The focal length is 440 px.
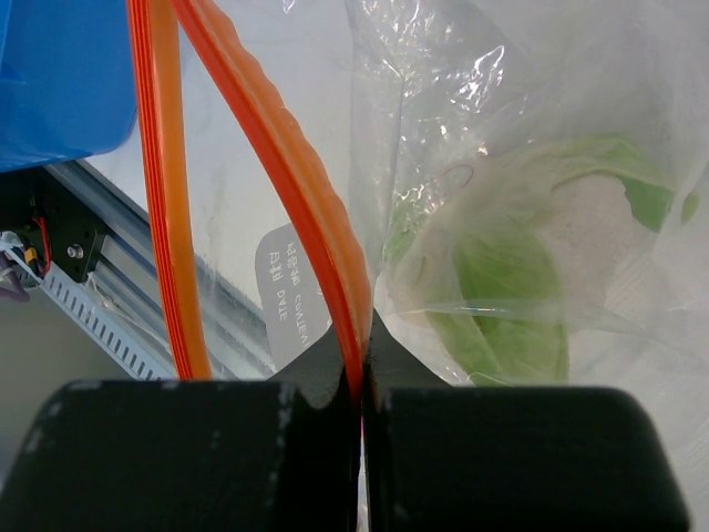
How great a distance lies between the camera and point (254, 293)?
324 millimetres

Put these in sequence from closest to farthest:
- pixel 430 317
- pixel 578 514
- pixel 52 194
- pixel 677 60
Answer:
pixel 578 514, pixel 677 60, pixel 430 317, pixel 52 194

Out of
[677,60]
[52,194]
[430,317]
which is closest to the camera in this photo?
[677,60]

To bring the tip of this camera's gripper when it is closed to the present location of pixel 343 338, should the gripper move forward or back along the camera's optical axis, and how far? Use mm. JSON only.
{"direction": "back", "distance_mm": 43}

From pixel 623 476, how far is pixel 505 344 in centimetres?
25.2

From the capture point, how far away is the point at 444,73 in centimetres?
25.7

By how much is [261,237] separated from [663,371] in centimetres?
26.7

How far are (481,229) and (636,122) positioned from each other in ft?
0.320

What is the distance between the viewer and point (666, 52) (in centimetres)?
21.2

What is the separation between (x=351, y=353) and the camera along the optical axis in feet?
0.316

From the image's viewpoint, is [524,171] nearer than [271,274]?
Yes

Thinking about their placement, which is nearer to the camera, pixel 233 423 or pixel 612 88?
pixel 233 423

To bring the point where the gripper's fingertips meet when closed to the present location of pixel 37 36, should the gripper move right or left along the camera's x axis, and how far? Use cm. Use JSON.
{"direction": "left", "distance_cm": 16.0}

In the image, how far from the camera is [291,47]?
28.5 centimetres

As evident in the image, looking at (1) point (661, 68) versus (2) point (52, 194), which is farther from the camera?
(2) point (52, 194)

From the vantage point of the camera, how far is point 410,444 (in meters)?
0.031

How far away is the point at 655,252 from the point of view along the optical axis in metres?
0.233

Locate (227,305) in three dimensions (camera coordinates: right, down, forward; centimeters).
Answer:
(-9.7, 4.1, 33.5)

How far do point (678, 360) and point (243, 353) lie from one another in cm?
28.4

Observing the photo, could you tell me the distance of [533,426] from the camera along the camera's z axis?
31 mm

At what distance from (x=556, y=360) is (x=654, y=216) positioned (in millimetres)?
98

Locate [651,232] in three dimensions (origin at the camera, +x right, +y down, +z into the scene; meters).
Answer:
(0.166, -0.010, 0.233)

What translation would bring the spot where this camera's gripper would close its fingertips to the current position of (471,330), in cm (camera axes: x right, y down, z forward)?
(7.6, 3.2, 11.7)

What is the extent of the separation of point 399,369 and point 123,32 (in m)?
0.287

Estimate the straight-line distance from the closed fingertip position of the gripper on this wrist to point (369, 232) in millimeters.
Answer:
136

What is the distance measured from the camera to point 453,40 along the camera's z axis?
0.824ft

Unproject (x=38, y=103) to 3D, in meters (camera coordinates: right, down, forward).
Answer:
(-0.178, -0.083, 0.246)
